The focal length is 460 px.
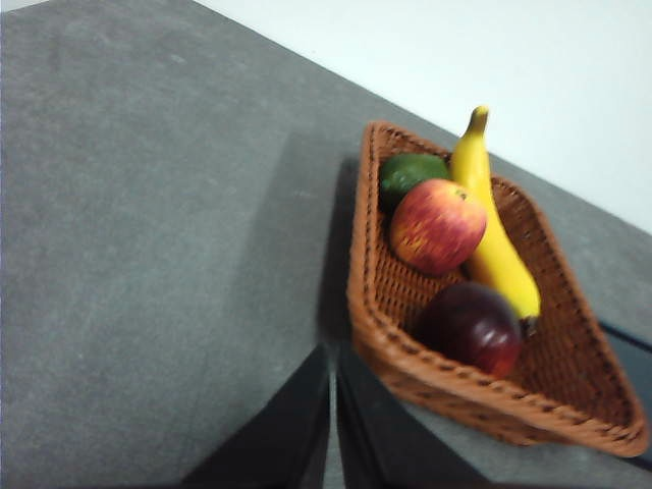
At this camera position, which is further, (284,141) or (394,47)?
(394,47)

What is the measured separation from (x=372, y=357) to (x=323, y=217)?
166 millimetres

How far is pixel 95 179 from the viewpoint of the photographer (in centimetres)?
30.5

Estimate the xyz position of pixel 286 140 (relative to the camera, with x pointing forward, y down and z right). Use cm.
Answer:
(47.0, -10.7, -4.8)

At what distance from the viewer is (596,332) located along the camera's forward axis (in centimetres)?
32.9

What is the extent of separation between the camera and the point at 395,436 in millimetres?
78

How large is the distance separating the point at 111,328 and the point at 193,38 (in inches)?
17.28

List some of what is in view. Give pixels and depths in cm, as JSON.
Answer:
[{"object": "plum", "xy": [475, 329], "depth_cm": 26.9}, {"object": "brown wicker basket", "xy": [382, 345], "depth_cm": 22.7}, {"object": "red-orange round fruit", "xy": [438, 226], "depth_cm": 34.1}, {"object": "yellow banana", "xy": [494, 230], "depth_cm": 40.3}, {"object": "green fruit", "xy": [413, 172], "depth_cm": 39.8}]

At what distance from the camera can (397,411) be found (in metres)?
0.087

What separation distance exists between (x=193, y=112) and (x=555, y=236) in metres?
0.472

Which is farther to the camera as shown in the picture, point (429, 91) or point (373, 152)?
point (429, 91)

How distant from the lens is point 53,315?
8.87 inches

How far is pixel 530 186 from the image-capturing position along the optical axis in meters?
0.712

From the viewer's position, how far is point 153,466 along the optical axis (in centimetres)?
19.7

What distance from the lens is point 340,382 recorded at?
0.346 ft

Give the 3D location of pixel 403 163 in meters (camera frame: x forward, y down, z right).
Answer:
(0.404, -0.071, 0.061)

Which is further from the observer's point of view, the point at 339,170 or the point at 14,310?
the point at 339,170

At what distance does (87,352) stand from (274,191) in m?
0.207
